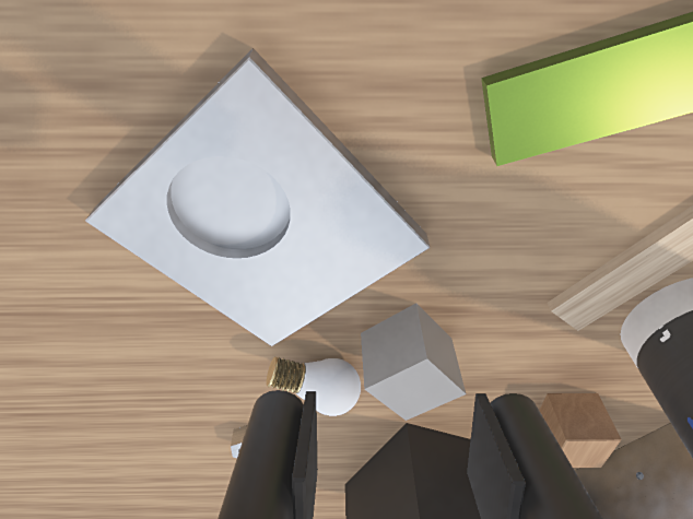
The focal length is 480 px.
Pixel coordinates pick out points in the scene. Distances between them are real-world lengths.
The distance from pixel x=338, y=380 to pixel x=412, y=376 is 0.036 m.
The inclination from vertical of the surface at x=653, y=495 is 0°.
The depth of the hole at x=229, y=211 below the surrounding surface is 0.005 m.
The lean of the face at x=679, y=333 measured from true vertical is 0°.
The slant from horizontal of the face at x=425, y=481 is 90°.
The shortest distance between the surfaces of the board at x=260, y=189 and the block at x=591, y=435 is 0.127 m.
